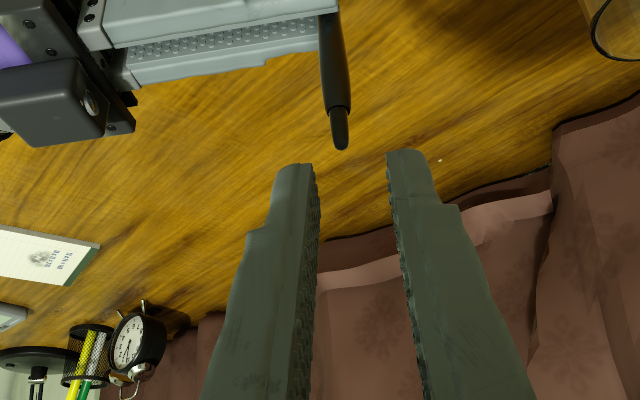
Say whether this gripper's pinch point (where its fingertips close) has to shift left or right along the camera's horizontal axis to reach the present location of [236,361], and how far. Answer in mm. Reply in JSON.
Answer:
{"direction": "left", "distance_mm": 24}

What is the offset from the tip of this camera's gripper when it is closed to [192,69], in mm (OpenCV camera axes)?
(-69, -55, 89)

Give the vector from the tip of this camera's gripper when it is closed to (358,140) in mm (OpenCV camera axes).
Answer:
(30, -55, 398)

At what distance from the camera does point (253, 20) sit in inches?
9.20

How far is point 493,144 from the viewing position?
58.7 cm

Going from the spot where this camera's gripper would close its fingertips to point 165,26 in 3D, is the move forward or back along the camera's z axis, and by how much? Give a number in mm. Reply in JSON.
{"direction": "forward", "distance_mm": 66}

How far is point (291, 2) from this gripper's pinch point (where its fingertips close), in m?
0.099

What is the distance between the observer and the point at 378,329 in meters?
0.664

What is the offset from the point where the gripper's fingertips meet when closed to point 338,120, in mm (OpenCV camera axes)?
(-3, -24, 40)

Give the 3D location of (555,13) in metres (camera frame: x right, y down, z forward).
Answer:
(0.186, -0.147, 0.436)

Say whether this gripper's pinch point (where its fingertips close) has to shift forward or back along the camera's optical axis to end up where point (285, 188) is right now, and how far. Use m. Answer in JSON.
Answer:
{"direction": "back", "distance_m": 0.018}

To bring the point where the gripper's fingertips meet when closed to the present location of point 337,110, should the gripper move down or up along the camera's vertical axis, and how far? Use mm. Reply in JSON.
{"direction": "up", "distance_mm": 28}

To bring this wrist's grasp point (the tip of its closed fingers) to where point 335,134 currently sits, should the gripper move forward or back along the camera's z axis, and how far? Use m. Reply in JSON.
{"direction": "forward", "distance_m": 0.038}

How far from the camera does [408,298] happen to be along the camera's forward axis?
4.26 inches

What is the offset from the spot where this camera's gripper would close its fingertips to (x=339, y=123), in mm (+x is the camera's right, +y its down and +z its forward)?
(-2, -23, 39)

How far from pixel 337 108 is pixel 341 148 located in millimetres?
17

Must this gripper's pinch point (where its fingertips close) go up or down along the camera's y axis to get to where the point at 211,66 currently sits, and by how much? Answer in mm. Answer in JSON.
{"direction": "up", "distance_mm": 56}

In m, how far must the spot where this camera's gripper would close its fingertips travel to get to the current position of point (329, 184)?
0.468
